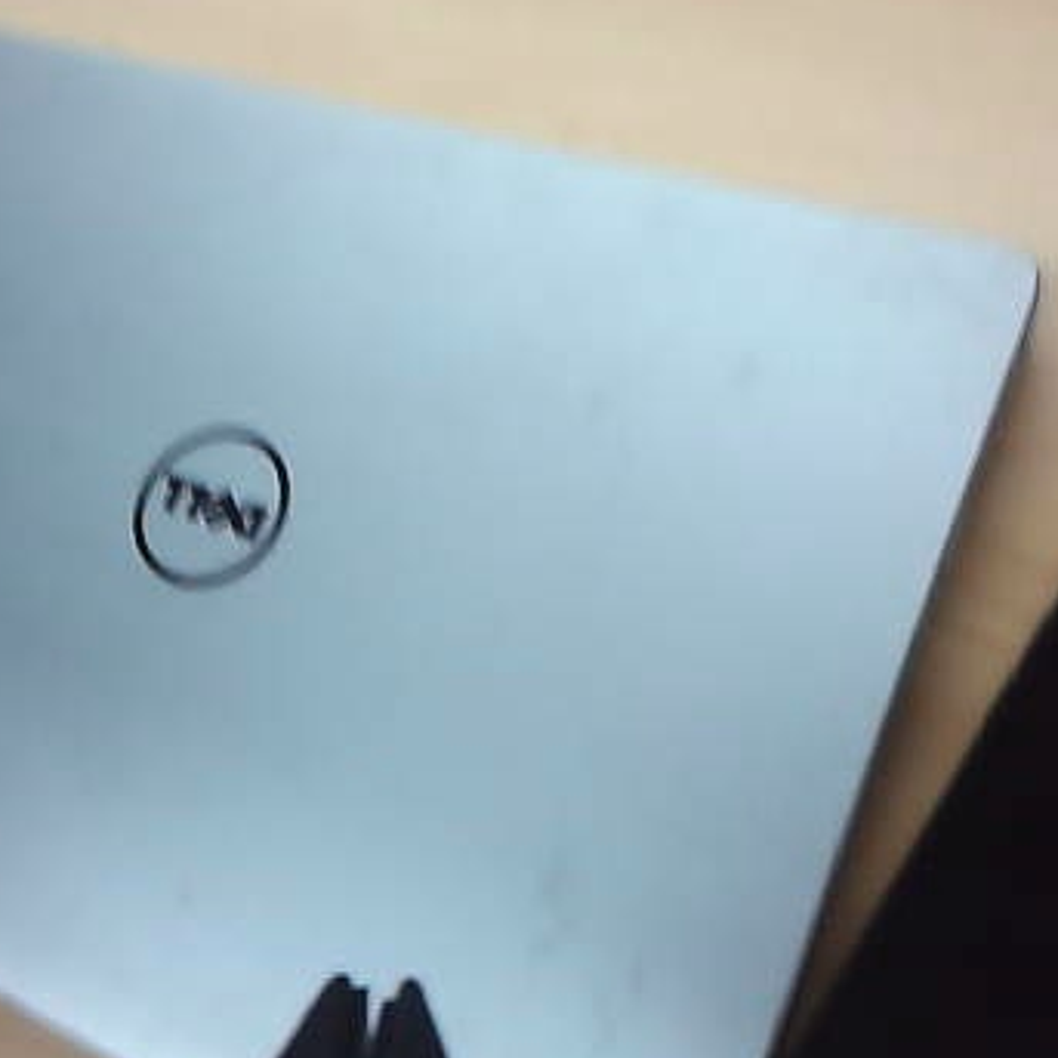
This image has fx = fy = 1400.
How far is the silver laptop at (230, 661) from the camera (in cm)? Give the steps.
Real size ≈ 22.9 cm
Opposite edges: (91, 1047), (426, 125)
Size in the image = √((426 − 91)² + (1047 − 125)²) = 981 px
Depth = focal length × real size / size in the image = 1400 × 22.9 / 981 = 32.7 cm
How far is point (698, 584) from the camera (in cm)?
29.4
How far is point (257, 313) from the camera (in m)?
0.353
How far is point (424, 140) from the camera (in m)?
0.360
